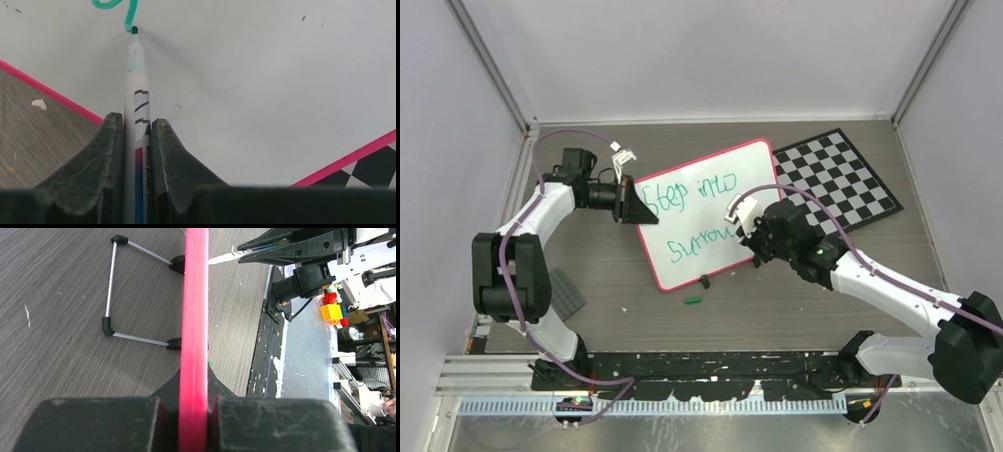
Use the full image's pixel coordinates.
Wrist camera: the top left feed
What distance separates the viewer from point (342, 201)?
0.037 meters

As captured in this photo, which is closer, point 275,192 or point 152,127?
point 275,192

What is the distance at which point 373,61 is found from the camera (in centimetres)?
17.8

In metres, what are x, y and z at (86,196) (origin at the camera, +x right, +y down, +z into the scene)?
(-0.022, 0.017, 0.074)

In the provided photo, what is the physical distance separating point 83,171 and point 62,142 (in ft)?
0.570

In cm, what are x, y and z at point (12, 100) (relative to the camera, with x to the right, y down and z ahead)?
(-12.2, -0.7, 23.7)

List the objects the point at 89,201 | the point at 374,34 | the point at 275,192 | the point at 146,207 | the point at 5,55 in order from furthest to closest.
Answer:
the point at 5,55 > the point at 374,34 > the point at 146,207 > the point at 89,201 > the point at 275,192

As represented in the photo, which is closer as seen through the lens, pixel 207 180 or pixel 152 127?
pixel 207 180

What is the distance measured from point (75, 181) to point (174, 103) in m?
0.131

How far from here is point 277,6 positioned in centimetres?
16.5

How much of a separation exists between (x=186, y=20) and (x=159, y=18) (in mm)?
12

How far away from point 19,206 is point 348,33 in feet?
0.536

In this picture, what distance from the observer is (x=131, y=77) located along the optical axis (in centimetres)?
15.4

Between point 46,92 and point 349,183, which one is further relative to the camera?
point 349,183

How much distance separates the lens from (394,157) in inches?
12.74

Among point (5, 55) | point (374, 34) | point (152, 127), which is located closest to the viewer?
point (152, 127)

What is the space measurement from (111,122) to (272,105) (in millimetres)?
98

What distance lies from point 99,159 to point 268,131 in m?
0.135

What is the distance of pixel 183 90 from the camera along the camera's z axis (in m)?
0.205

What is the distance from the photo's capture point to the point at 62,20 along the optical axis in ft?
0.602

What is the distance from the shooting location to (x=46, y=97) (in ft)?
0.802

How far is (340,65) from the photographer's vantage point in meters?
0.182

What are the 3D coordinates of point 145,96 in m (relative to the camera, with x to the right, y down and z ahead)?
(-0.021, -0.006, 0.146)
